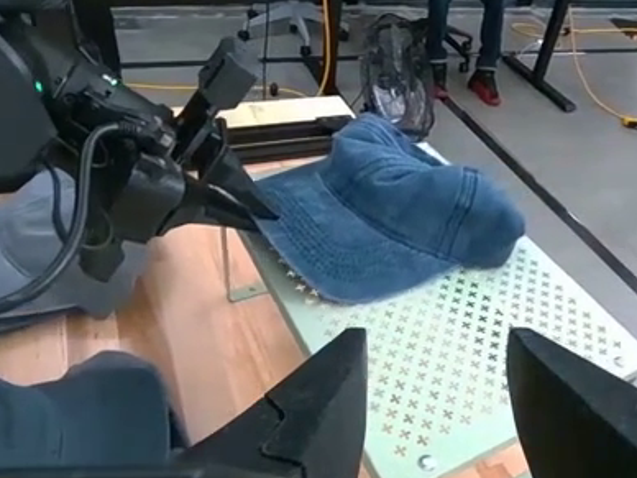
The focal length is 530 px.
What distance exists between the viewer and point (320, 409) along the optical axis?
70mm

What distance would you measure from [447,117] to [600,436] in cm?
296.9

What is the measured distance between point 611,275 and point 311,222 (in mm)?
1914

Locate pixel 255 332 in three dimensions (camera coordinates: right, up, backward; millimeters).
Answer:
(-63, -97, -560)

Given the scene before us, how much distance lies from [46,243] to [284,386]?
20.89 inches

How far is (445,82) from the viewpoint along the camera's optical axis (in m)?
3.212

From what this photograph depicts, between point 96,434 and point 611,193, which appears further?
point 611,193

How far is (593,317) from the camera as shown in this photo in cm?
38.9

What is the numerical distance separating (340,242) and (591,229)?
6.937 feet

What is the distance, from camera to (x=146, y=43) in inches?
127.57

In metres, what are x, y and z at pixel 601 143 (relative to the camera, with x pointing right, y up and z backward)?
(1.567, 0.533, -2.775)

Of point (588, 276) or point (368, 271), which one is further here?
point (588, 276)

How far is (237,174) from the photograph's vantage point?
39.8cm

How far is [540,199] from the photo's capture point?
7.591 feet

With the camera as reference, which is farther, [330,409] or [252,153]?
[252,153]

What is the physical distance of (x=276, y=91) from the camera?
2.894 m

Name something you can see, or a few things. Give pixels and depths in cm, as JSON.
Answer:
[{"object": "rack", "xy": [453, 350], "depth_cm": 36.0}]

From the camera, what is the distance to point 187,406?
1.611ft
